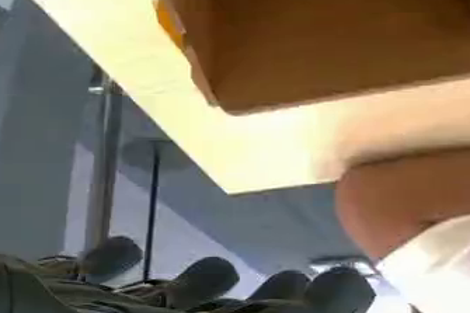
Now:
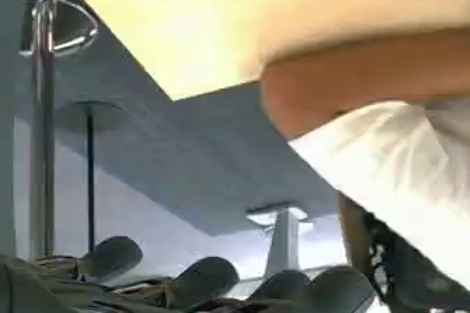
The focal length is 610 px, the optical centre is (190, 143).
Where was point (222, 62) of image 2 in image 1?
[283, 164]
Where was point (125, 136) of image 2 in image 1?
[191, 177]
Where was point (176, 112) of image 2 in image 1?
hidden
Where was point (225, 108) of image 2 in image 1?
hidden
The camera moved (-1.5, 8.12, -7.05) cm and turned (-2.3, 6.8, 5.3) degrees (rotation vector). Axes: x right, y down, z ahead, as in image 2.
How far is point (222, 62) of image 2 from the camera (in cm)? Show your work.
Match in image 1: (283, 164)
Lens distortion: small
With the camera's turn undone = (283, 164) rotated by (2.3, -6.8, -5.3) degrees = (210, 134)
Parallax in y = 134 - 62 = 72 px
Pixels from centre = 134 - 143 = -9 px
Depth = (focal length × move down - pixels from centre × move ahead) / parallax = (610 × 8.12 - (-9) × (-7.05)) / 72 = (4953.2 - 63.45) / 72 = 4889.75 / 72 = 67.9 cm
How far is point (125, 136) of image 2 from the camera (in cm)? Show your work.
Match in image 1: (191, 177)
Lens distortion: small
With the camera's turn undone = (191, 177) rotated by (2.3, -6.8, -5.3) degrees = (120, 156)
Parallax in y = 156 - 136 = 20 px
Pixels from centre = 156 - 143 = 13 px
Depth = (focal length × move down - pixels from centre × move ahead) / parallax = (610 × 8.12 - 13 × (-7.05)) / 20 = (4953.2 - (-91.65)) / 20 = 5044.85 / 20 = 252.2 cm
